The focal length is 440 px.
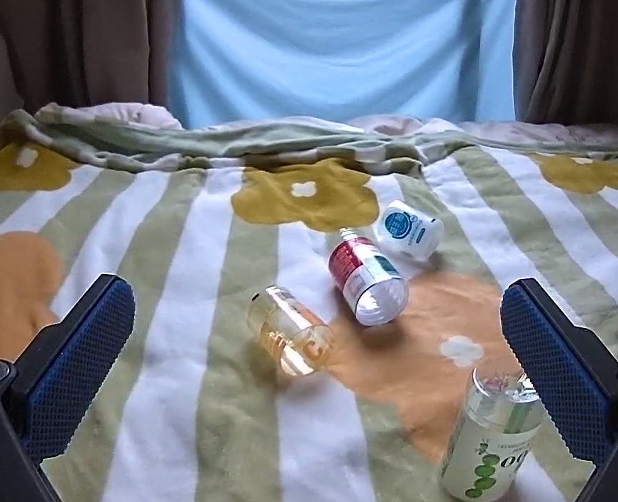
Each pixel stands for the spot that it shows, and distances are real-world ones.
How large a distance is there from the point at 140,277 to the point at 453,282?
0.412 metres

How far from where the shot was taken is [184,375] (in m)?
0.422

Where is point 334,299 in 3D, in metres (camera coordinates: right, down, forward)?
(0.030, 0.060, 0.545)

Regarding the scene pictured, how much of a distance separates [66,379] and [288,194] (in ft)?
2.309

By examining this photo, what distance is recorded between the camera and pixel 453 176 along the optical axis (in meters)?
0.801

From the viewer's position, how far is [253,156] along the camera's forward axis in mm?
875

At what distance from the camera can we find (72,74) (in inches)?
36.86

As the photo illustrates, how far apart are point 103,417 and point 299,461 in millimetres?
183

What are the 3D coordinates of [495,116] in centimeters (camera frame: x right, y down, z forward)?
(61.5, -42.7, 131.2)

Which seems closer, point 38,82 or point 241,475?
point 241,475

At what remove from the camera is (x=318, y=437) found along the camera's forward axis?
357mm

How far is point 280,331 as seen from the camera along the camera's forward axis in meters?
0.420

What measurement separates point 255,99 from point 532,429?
1.162 meters

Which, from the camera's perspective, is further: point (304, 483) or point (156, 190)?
point (156, 190)

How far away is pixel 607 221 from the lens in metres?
0.608

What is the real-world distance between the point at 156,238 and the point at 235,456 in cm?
38.2

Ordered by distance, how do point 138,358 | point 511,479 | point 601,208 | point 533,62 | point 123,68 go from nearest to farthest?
point 511,479
point 138,358
point 601,208
point 123,68
point 533,62

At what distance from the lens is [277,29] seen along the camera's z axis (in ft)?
3.736

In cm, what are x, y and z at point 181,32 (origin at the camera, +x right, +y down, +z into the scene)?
(-36.2, -59.3, 108.1)

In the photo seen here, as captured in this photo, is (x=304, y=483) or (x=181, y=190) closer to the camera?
(x=304, y=483)

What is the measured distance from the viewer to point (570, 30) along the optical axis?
104.5 cm

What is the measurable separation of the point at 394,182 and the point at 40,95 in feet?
3.098

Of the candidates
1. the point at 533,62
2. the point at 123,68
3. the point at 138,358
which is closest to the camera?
the point at 138,358
